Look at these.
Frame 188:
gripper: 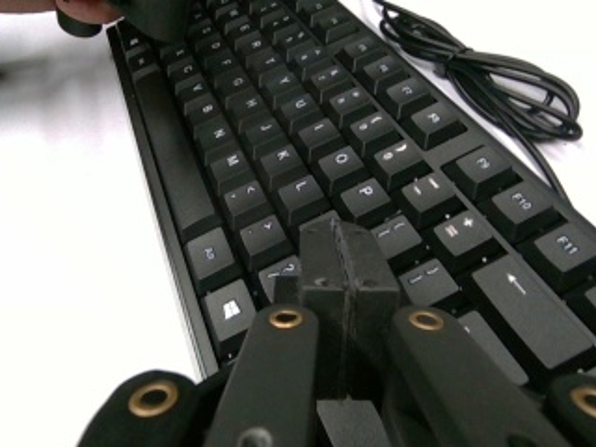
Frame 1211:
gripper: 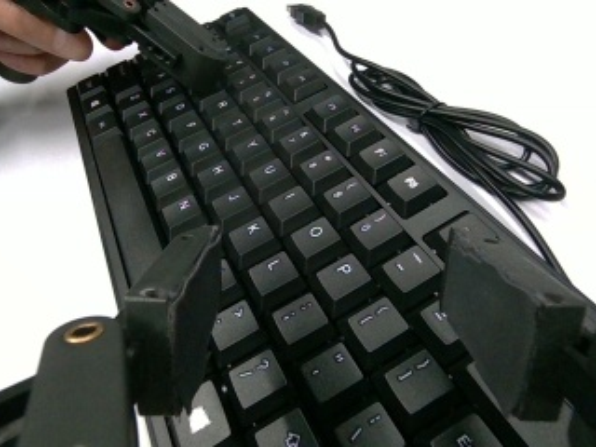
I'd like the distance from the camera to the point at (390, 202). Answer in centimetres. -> around 15.0 cm
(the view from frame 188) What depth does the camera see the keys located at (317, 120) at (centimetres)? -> around 17.3 cm
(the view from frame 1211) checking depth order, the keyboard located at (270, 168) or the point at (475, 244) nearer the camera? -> the point at (475, 244)
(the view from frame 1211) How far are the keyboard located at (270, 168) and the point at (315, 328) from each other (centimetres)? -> around 7.2 cm
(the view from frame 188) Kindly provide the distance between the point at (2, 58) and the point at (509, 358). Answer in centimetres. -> around 36.5 cm
